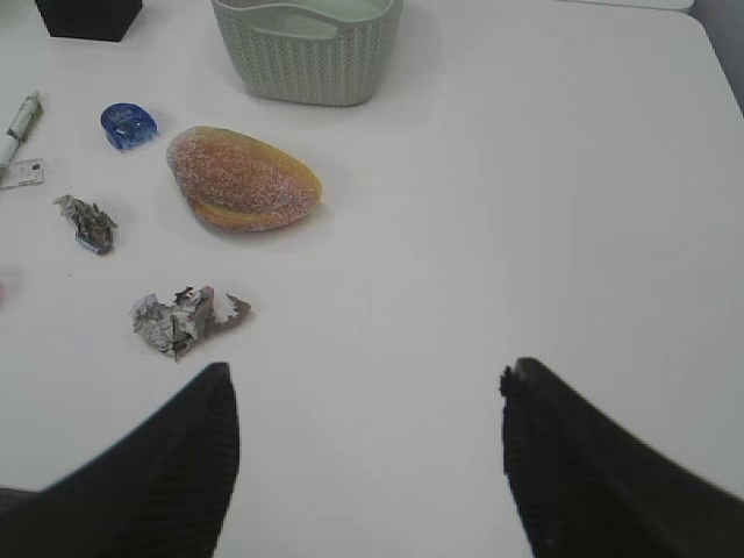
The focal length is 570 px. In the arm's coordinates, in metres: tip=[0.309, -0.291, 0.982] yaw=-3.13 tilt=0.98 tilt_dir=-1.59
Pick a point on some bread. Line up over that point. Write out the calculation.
Bread: at (244, 177)
Going straight down, the gripper lands at: (344, 522)
Error right in the picture ≈ -0.069 m
Error up in the picture ≈ 0.208 m
Picture right, in the arm's axes = (cos(yaw), sin(yaw)) = (cos(-3.13), sin(-3.13)) = (-1.000, -0.012)
Picture up, in the arm's axes = (-sin(yaw), cos(yaw)) = (0.012, -1.000)
Move = error right · picture right + error up · picture up = -0.069 · (-1.000, -0.012) + 0.208 · (0.012, -1.000) = (0.071, -0.207) m
New position = tip + move = (0.309, -0.291) + (0.071, -0.207) = (0.380, -0.498) m
Distance to move = √(0.071² + (-0.207)²) = 0.219 m
Lined up to begin with (within 0.02 m)? 0.219 ≥ 0.02, so no
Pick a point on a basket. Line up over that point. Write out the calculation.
Basket: at (309, 48)
Going straight down, the gripper lands at: (344, 522)
Error right in the picture ≈ -0.030 m
Error up in the picture ≈ 0.335 m
Picture right, in the arm's axes = (cos(yaw), sin(yaw)) = (cos(-3.13), sin(-3.13)) = (-1.000, -0.012)
Picture up, in the arm's axes = (-sin(yaw), cos(yaw)) = (0.012, -1.000)
Move = error right · picture right + error up · picture up = -0.030 · (-1.000, -0.012) + 0.335 · (0.012, -1.000) = (0.034, -0.335) m
New position = tip + move = (0.309, -0.291) + (0.034, -0.335) = (0.343, -0.626) m
Distance to move = √(0.034² + (-0.335)²) = 0.337 m
Lined up to begin with (within 0.02 m)? 0.337 ≥ 0.02, so no
